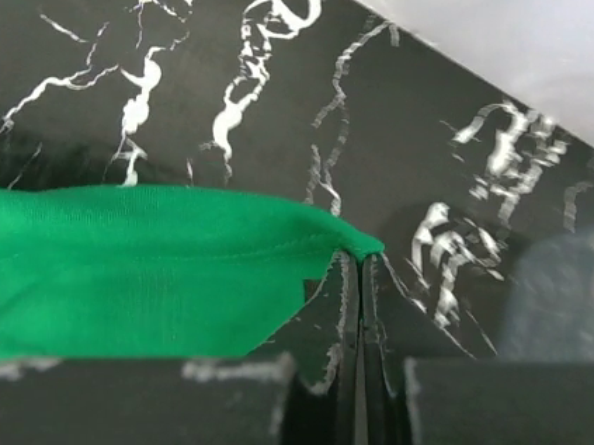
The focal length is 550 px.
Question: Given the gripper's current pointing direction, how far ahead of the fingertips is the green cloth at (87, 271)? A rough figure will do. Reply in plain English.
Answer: I'd say 18 mm.

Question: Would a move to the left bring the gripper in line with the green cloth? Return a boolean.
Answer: True

